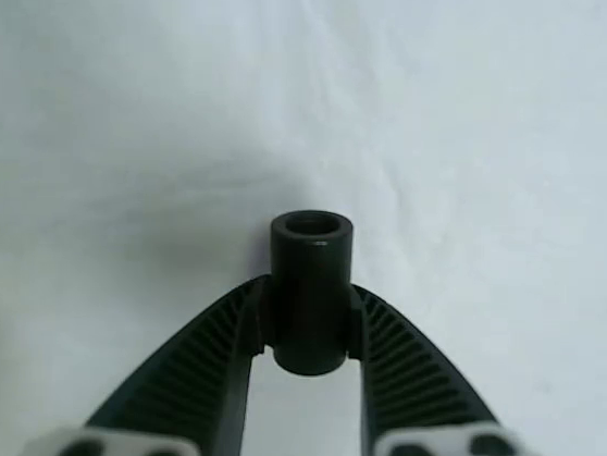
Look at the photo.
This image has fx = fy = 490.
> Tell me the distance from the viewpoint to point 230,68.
around 0.113 metres
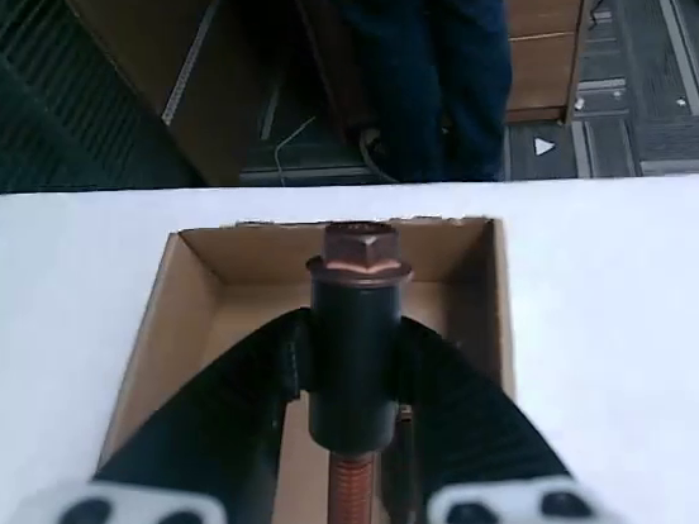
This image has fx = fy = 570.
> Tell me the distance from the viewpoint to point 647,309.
around 0.250 metres
